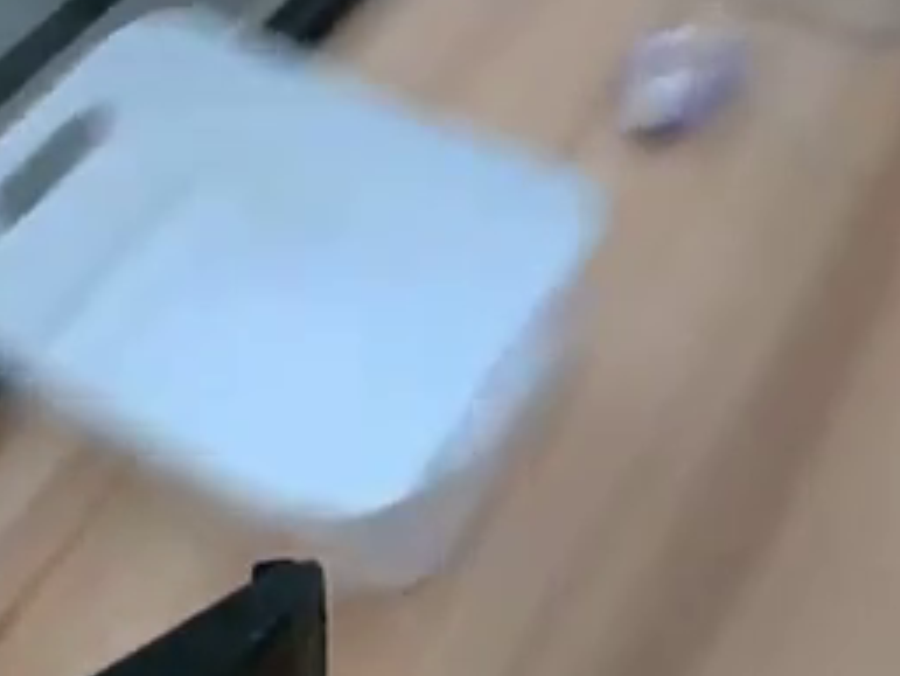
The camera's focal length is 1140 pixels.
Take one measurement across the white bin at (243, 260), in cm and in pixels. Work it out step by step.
Physical size ~ 14.4 cm
Edge pixels: (139, 455), (352, 81)
Size in pixels = sqrt((352 - 139)**2 + (455 - 81)**2) = 430 px
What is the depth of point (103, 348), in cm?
42.9
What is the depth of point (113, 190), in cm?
43.2
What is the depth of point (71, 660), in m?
0.374
